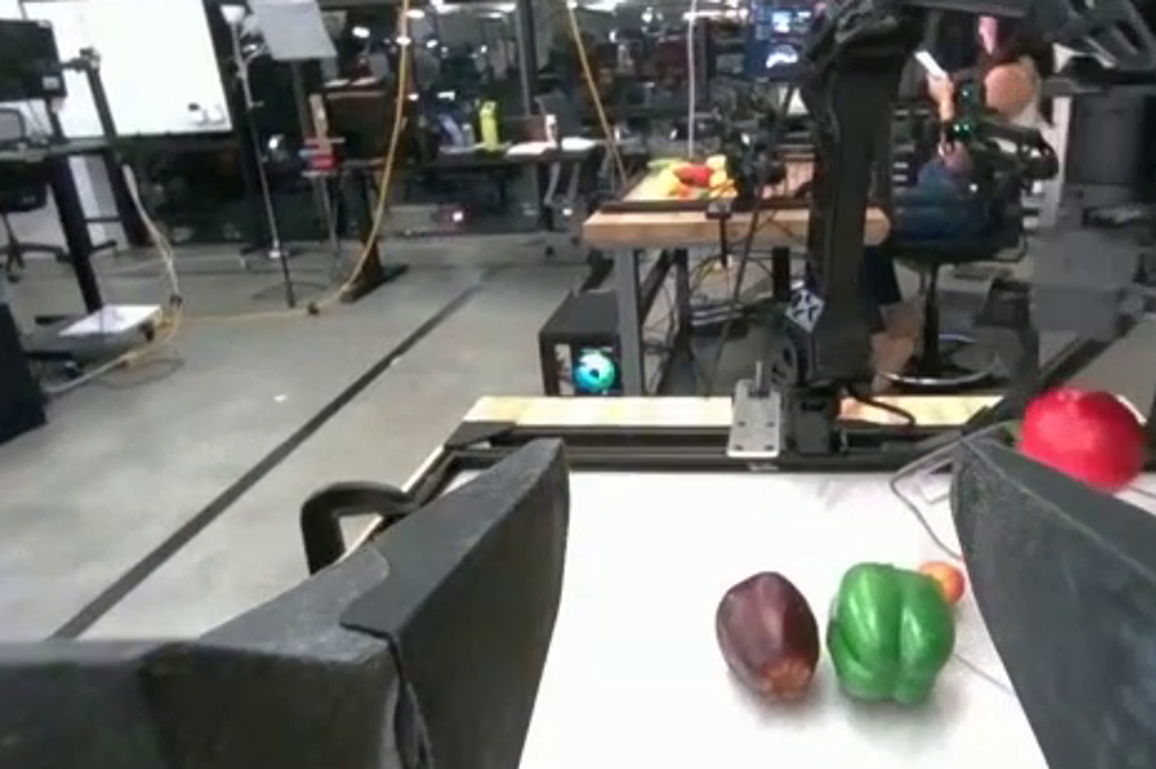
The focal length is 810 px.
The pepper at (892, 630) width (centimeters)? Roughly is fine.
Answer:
About 8 cm.
